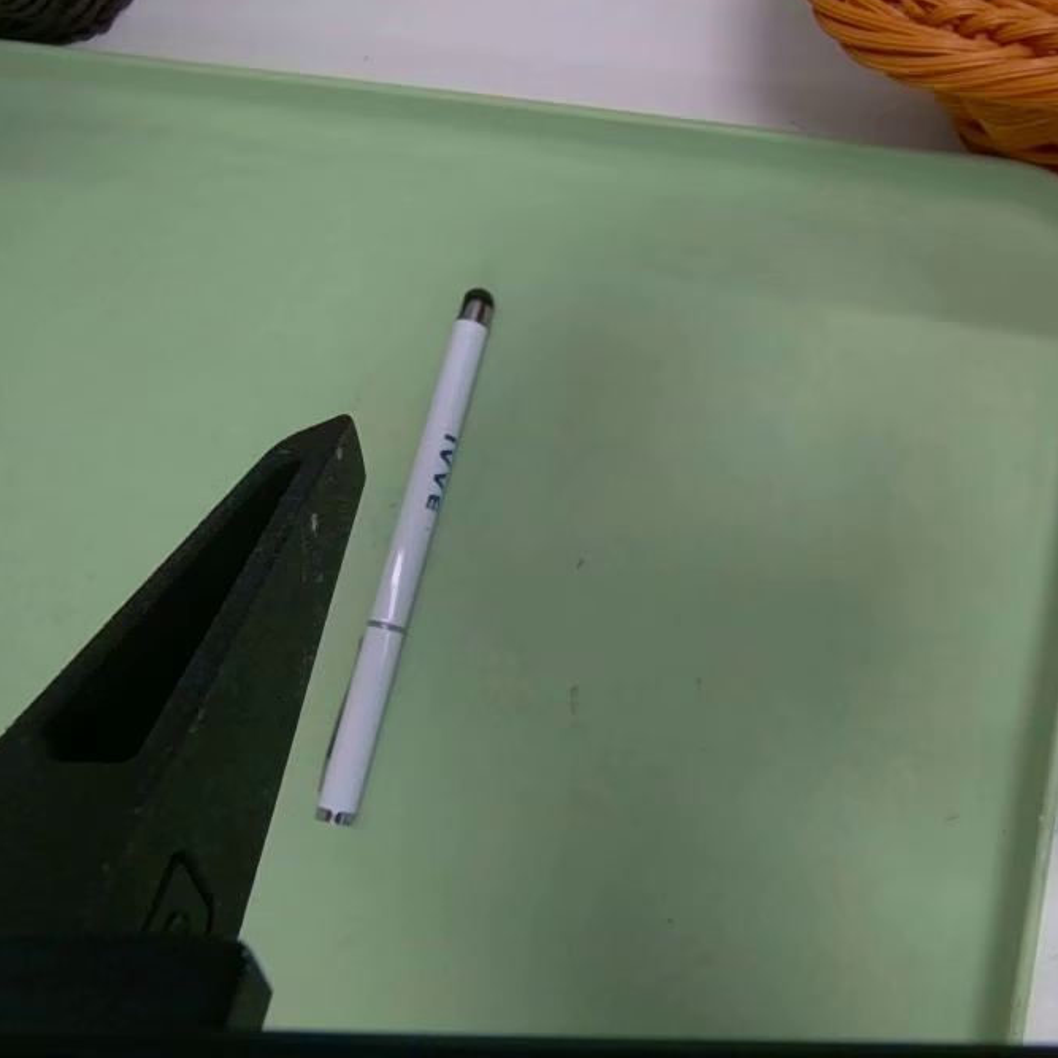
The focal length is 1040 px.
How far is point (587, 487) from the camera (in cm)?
26.5
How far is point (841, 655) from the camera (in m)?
0.246
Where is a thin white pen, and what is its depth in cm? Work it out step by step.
Pixel: (410, 549)
Edges: (332, 822), (478, 289)
Size in the image = sqrt((478 - 332)^2 + (822 - 289)^2) = 553 px
True size ≈ 14.1 cm
Depth = focal length * true size / size in the image = 1040 * 14.1 / 553 = 26.5 cm
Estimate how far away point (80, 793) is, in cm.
7.4
